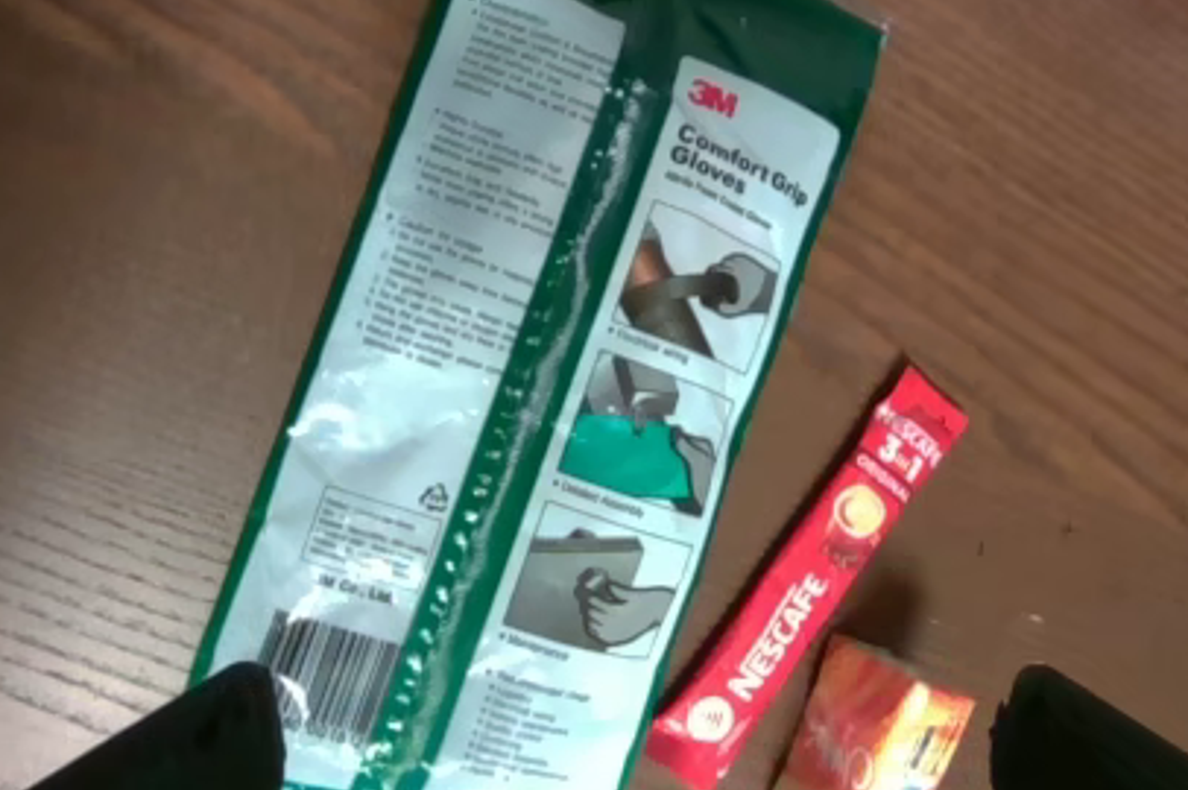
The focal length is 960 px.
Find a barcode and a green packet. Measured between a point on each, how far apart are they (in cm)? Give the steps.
Barcode: at (335, 662), depth ≈ 26.9 cm
Green packet: at (627, 115), depth ≈ 28.4 cm
Offset in the image plane ≈ 17.9 cm
Depth offset = 28.4 − 26.9 = 1.5 cm
Total distance = √(offset in the image plane² + depth offset²) = √(17.9² + 1.5²) = 18.0 cm
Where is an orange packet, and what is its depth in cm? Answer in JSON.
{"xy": [879, 730], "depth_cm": 28.5}
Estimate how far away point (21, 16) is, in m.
0.251
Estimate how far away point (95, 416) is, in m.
0.262
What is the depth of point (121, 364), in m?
0.263
